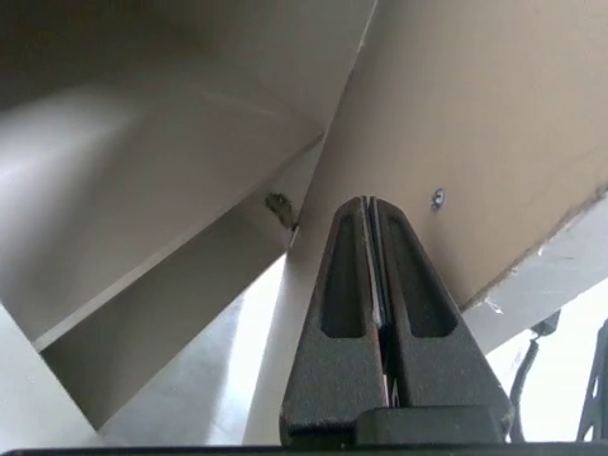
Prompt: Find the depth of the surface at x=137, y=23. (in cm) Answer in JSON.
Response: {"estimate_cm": 54.9}

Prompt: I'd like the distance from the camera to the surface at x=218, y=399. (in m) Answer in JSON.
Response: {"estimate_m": 0.720}

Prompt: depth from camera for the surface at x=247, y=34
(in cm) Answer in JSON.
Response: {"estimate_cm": 52.4}

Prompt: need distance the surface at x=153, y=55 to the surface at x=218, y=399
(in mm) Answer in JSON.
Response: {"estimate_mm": 547}

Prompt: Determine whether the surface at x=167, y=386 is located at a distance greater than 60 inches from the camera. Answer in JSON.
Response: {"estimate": false}

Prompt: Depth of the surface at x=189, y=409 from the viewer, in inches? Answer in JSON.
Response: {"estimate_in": 27.3}

